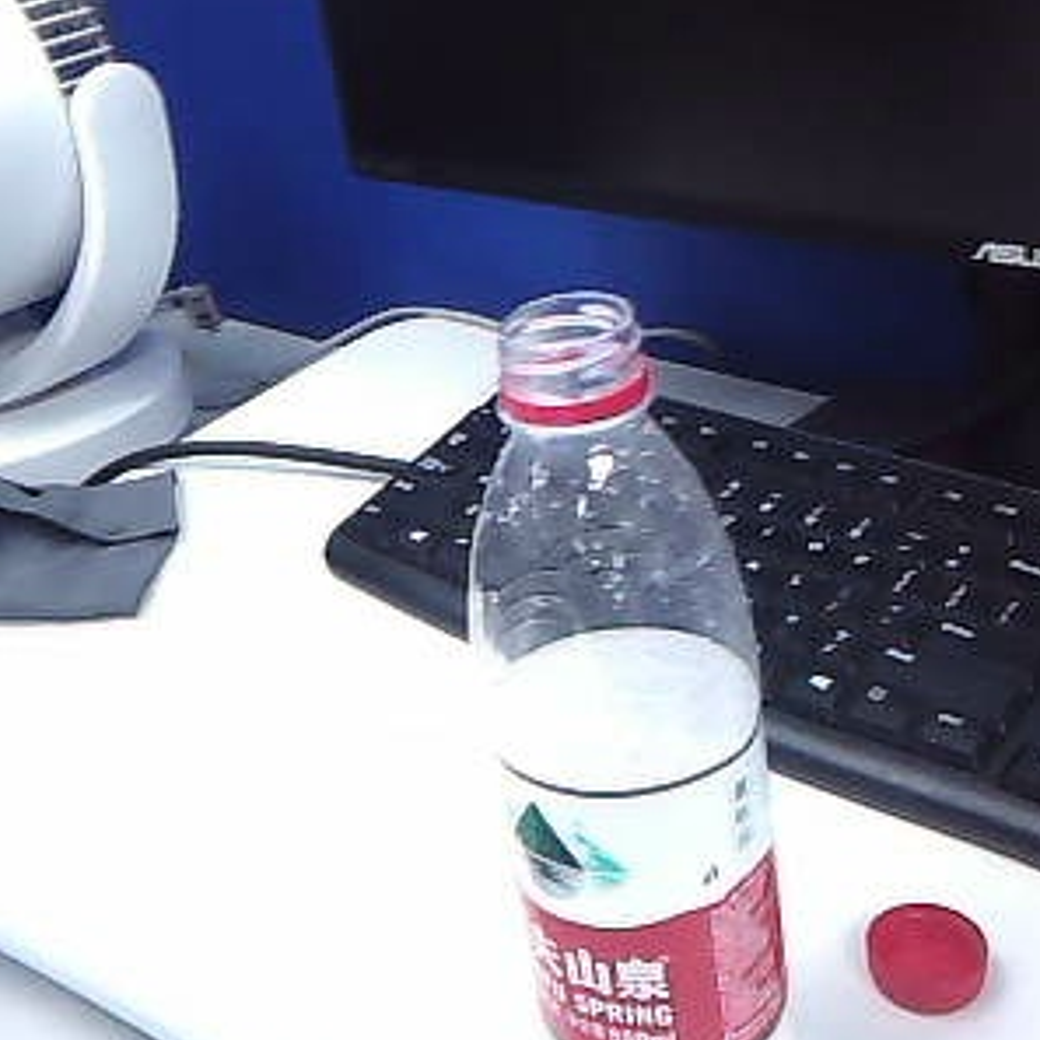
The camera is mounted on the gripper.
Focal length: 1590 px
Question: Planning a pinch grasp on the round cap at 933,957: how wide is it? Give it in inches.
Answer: Around 1.2 inches, I'd say.

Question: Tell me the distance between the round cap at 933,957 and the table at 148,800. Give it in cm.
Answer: Around 26.8 centimeters.

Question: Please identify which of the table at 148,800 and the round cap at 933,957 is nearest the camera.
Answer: That's the round cap.

